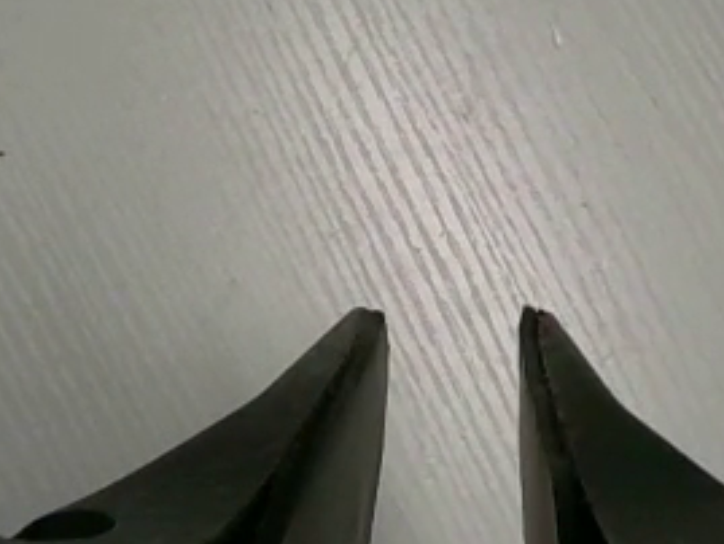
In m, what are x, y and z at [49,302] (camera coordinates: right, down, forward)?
(-0.071, 0.007, 0.254)

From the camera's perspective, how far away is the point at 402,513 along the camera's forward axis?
25.2 cm

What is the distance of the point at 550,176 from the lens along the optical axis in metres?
0.262

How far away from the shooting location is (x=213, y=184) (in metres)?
0.258

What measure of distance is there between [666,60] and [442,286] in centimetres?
8.4

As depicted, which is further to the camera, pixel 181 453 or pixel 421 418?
pixel 421 418

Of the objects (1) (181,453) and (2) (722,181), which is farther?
(2) (722,181)

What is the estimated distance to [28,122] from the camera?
10.13 inches

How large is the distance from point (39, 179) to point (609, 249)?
0.138 metres

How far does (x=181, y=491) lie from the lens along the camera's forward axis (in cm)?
8.7

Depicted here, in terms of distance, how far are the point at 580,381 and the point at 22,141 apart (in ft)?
0.592

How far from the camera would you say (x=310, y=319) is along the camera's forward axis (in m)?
0.256

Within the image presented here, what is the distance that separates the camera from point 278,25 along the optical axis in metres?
0.263

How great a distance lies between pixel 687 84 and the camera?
26.7cm

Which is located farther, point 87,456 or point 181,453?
point 87,456

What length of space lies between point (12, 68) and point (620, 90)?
149 millimetres

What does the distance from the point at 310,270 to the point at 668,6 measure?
0.382 feet

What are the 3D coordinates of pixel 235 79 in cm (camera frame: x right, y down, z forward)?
(-3.0, -4.7, 26.1)

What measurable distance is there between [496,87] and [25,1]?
11.5 centimetres

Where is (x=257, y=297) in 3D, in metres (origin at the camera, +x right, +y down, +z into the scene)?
(-0.024, 0.006, 0.256)

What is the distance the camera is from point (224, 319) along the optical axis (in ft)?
0.836
